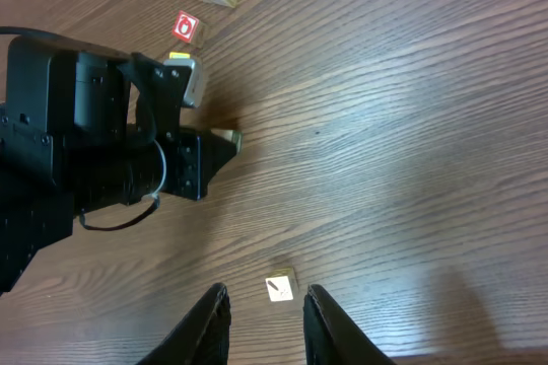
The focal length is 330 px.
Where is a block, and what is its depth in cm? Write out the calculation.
Location: (280, 280)
Endpoints: (278, 270), (285, 300)
Size in pixels = sqrt((285 - 278)^2 + (300 - 270)^2) = 31 px
Real size ≈ 3.6 cm
Depth = focal length * real size / size in pixels = 330 * 3.6 / 31 = 38.3 cm
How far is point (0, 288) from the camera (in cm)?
19.1
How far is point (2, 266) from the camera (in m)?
0.18
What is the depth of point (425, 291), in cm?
37.4
